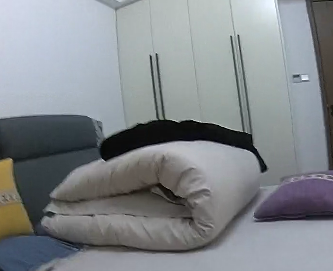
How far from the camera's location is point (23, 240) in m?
1.194

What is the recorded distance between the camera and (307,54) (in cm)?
261.9

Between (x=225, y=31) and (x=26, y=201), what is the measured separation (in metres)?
1.996

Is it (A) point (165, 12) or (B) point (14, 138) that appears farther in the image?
(A) point (165, 12)

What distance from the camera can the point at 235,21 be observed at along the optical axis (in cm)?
241.3

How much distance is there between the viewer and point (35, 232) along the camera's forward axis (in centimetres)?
142.8

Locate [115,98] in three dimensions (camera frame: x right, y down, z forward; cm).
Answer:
(-49.9, -36.1, 285.7)

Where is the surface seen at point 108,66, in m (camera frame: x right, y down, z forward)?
(-0.580, -0.672, 2.813)

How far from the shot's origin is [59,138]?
6.568 feet

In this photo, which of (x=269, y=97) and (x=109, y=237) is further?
(x=269, y=97)

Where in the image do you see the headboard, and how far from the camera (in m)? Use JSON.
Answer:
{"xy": [49, 146], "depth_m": 1.909}

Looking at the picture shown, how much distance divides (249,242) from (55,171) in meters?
1.380

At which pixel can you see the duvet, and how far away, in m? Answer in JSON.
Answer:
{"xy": [155, 199], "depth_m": 1.116}

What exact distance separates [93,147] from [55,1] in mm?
1315

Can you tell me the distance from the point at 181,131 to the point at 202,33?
1.555 meters

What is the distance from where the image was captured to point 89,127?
2.319 m

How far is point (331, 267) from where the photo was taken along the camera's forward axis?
24.74 inches

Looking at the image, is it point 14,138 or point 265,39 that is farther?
point 265,39

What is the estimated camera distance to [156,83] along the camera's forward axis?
9.050 feet
